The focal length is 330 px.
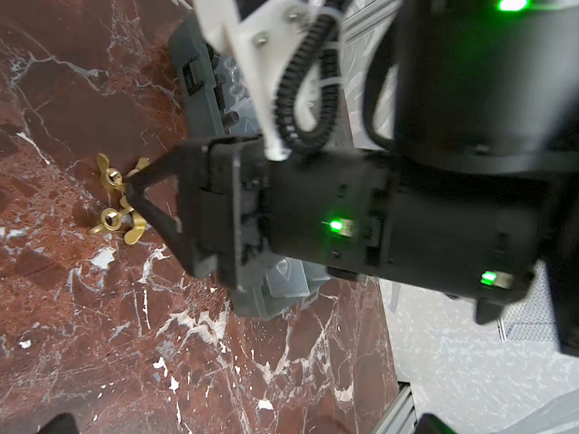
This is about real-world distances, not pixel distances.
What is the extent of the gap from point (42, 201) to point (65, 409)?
142mm

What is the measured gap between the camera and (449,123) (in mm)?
109

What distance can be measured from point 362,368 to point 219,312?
345mm

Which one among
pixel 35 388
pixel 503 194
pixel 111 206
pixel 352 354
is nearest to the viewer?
pixel 503 194

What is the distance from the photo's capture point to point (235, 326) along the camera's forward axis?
35.9 centimetres

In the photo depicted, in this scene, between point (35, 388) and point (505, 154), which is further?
point (35, 388)

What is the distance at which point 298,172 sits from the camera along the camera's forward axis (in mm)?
161

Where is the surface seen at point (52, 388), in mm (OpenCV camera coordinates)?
(-165, 112, 205)

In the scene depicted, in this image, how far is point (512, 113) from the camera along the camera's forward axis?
10.3cm

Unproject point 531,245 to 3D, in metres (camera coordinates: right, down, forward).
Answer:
(0.082, 0.010, 0.126)

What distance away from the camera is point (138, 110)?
1.018ft

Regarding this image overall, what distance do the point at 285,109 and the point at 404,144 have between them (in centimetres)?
5.1

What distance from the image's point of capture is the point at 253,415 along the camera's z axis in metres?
0.353

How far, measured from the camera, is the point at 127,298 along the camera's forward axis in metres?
0.262

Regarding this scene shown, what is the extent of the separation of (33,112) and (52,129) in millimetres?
15

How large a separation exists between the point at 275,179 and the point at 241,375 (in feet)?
0.865

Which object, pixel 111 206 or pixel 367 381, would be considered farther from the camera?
pixel 367 381

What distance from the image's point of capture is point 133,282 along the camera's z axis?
0.888ft

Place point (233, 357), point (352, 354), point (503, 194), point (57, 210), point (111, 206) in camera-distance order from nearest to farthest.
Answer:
point (503, 194), point (57, 210), point (111, 206), point (233, 357), point (352, 354)

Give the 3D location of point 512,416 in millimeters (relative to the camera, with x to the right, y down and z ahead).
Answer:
(403, 346, 639)

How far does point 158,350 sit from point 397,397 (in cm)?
57.9

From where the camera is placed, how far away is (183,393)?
0.288 meters

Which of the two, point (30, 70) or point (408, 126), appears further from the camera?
point (30, 70)
